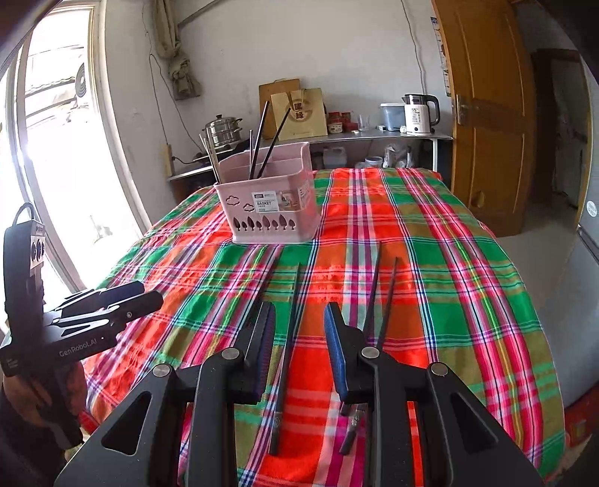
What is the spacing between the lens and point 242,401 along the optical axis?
61 mm

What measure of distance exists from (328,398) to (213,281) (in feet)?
0.75

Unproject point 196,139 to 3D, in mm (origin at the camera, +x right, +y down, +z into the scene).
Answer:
(-838, -928, 1617)

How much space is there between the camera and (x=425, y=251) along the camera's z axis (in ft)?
0.92

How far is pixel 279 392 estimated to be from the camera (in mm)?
172

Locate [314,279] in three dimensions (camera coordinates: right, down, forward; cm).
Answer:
(2.1, 3.4, 28.3)

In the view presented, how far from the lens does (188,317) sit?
0.863ft

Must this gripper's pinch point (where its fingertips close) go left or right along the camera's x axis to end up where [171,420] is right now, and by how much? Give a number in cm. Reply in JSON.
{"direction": "left", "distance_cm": 3.9}

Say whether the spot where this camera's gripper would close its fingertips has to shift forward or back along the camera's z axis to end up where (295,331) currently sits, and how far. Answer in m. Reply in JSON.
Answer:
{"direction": "forward", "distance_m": 0.095}

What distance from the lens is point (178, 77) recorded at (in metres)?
1.23

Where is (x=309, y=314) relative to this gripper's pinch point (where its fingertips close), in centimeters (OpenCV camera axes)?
(1.2, 3.1, 11.0)

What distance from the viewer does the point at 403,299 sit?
228 millimetres

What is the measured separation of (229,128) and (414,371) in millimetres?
1605

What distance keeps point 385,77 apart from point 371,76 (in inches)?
3.88

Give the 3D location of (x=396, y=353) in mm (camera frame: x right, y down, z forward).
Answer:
(89, 91, 180)

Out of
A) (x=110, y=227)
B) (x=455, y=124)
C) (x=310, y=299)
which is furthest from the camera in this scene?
(x=110, y=227)

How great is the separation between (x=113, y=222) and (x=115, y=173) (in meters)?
2.08

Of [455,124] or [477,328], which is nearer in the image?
[477,328]

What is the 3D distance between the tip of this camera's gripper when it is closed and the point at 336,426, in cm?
10.2

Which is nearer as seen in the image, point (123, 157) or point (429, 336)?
point (429, 336)

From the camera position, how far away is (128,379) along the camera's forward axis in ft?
0.60

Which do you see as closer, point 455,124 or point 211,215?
point 211,215

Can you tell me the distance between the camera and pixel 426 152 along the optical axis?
51.53 inches

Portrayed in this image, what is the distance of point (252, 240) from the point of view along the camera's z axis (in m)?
0.38

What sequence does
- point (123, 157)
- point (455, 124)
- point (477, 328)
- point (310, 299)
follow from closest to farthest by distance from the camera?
point (477, 328) → point (310, 299) → point (455, 124) → point (123, 157)

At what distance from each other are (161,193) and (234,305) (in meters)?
1.48

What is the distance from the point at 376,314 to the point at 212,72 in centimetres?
198.3
